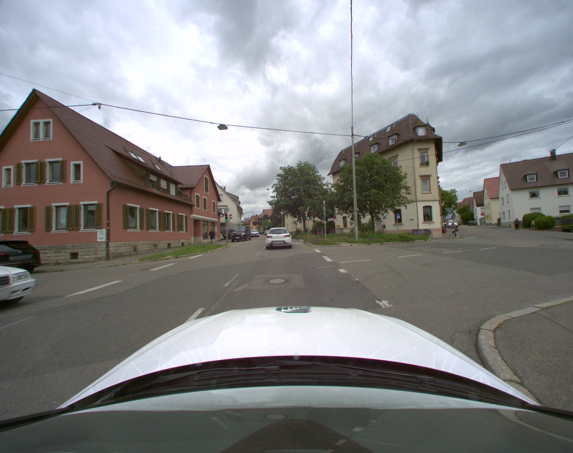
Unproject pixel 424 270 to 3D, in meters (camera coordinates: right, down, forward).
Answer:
(4.05, 1.36, 6.49)

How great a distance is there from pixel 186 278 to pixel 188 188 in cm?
1808

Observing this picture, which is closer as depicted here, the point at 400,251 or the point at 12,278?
the point at 12,278

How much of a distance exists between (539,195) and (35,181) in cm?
6185

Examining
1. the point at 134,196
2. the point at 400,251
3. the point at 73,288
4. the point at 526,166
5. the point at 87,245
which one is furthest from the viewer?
the point at 526,166

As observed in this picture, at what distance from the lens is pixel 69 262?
1269cm

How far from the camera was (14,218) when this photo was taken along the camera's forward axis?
13.2 metres

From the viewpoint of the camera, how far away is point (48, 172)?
1323 centimetres

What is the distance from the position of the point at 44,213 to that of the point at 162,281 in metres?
13.2

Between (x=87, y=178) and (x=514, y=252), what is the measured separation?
23.0 m

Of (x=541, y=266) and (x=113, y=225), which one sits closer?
(x=541, y=266)

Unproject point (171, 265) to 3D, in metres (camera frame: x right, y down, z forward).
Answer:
(-5.20, 1.73, 9.39)

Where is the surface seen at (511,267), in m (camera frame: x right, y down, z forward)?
(6.88, 1.30, 6.68)

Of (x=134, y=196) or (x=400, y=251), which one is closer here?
(x=400, y=251)

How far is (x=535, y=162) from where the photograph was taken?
38231mm

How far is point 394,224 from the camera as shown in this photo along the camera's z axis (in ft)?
93.5

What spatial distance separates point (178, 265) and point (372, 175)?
16922mm

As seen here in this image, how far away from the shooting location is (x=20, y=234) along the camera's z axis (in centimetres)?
1310

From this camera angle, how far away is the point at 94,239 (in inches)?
499

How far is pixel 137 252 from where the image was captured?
1462 cm

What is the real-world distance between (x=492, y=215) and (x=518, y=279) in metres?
65.8

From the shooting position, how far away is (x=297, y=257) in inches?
398

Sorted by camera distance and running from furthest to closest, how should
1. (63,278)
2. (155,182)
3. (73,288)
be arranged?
(155,182), (63,278), (73,288)
